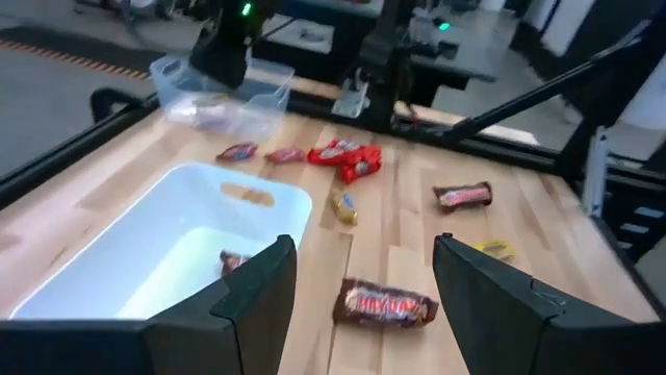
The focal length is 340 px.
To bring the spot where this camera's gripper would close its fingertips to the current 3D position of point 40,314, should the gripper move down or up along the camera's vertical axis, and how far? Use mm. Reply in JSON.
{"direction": "down", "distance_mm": 56}

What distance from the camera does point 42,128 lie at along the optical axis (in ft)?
5.98

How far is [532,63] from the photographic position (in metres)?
4.65

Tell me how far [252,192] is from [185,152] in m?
0.20

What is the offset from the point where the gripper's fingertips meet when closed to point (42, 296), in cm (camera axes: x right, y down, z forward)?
(-18.8, 4.5, 9.3)

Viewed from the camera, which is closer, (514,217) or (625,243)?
(514,217)

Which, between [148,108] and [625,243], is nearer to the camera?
[148,108]

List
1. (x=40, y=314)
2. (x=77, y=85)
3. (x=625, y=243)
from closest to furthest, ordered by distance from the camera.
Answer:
1. (x=40, y=314)
2. (x=625, y=243)
3. (x=77, y=85)

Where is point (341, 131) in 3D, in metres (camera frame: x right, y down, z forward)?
(0.011, -0.105, 0.604)

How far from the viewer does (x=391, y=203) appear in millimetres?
466

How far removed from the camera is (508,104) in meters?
0.57

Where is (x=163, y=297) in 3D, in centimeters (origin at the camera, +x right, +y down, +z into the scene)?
(-15.2, 9.4, 29.5)

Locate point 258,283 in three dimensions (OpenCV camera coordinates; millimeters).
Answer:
(-17, 20, 72)

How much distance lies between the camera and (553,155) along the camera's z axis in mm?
632

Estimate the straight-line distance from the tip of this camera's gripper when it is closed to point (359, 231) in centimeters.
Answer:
30.3

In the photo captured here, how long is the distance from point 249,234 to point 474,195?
0.32 m

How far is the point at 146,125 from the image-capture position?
20.14 inches

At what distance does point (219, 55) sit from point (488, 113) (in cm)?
45.0

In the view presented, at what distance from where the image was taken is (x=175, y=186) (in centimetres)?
31.9

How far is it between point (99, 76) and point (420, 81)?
2.53m

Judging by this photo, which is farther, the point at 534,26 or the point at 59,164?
the point at 534,26

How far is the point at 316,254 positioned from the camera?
0.37m

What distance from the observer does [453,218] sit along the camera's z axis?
0.46 meters

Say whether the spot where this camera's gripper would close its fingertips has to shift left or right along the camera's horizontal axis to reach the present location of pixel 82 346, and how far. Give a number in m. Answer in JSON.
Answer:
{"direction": "left", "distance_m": 0.037}

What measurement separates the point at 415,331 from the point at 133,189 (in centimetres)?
35.4

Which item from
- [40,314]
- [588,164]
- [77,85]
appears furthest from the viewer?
[77,85]

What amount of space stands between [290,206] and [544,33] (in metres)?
5.64
